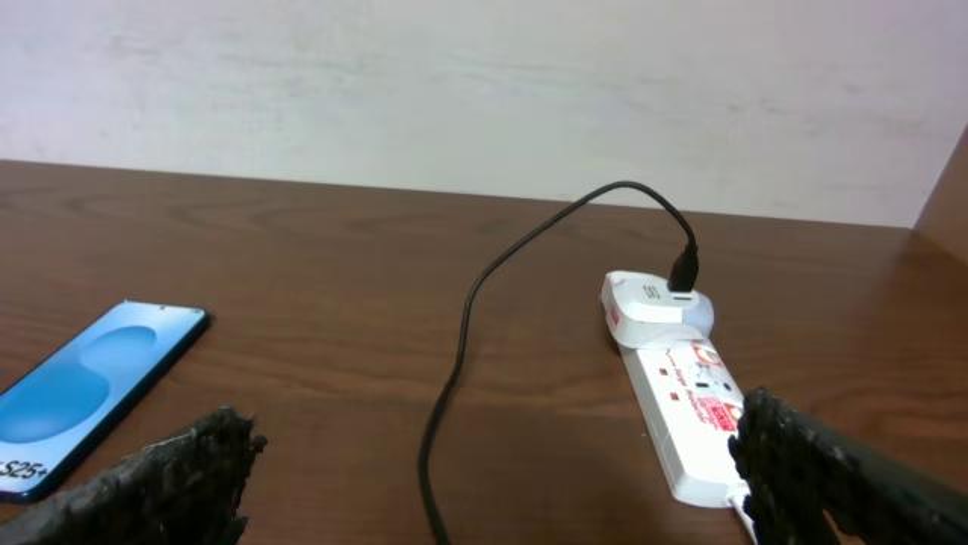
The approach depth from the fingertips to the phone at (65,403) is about 151 mm.
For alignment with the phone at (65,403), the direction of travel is left.
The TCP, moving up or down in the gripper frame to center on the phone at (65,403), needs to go 116 mm down.
